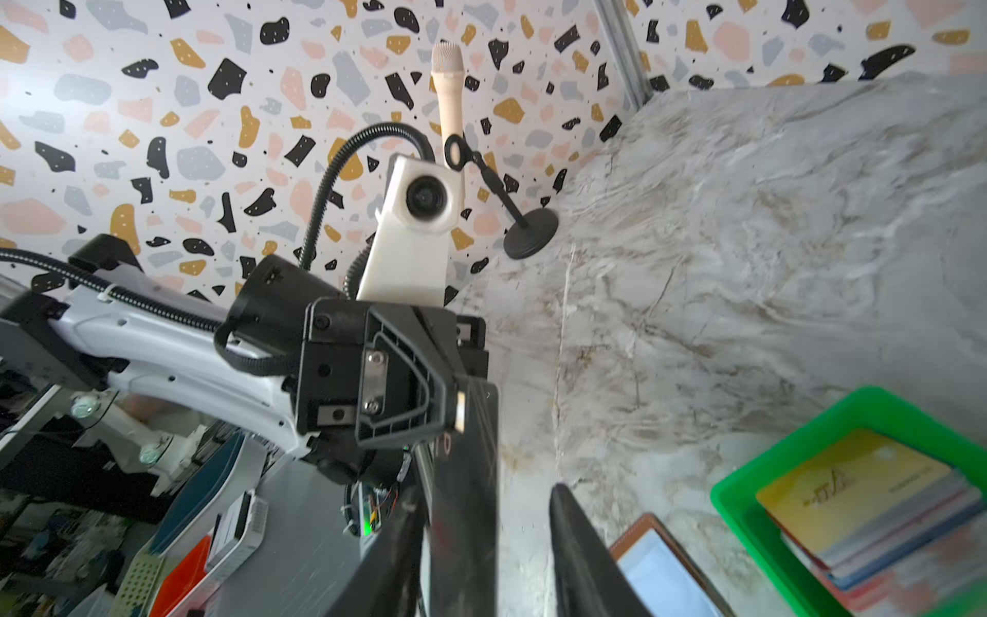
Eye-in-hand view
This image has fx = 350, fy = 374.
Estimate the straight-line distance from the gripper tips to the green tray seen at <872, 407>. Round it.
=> 29 cm
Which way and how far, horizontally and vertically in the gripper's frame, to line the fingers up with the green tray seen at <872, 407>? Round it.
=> right 26 cm, down 7 cm
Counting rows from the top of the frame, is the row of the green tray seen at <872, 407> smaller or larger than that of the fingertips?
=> smaller
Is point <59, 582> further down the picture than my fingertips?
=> yes
